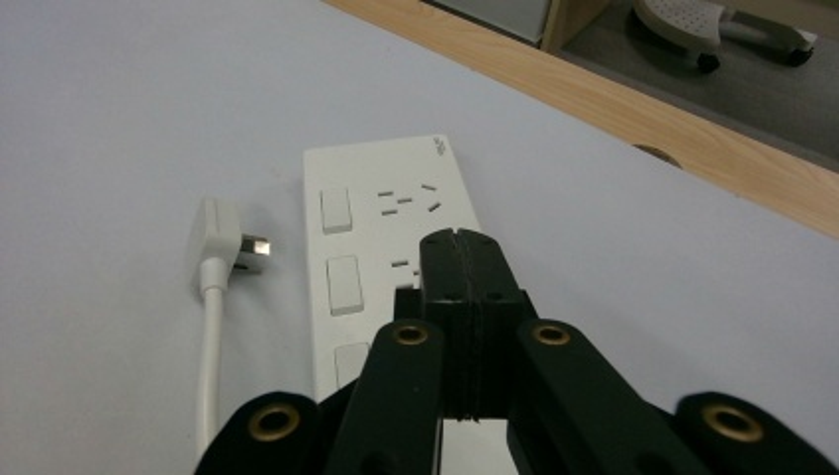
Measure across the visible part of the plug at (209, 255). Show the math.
True span ≈ 3.1 cm
Edge pixels: (189, 275), (238, 228)
Span in the image = sqrt((238 - 189)^2 + (275 - 228)^2) = 68 px
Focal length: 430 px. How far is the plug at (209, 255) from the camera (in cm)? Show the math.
Depth = focal length * true span / span in the image = 430 * 3.1 / 68 = 19.6 cm
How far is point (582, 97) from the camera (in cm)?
35.5
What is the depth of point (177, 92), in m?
0.314
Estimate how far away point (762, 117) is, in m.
1.319
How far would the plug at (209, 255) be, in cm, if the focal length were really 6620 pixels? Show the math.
Depth = focal length * true span / span in the image = 6620 * 3.1 / 68 = 301.8 cm
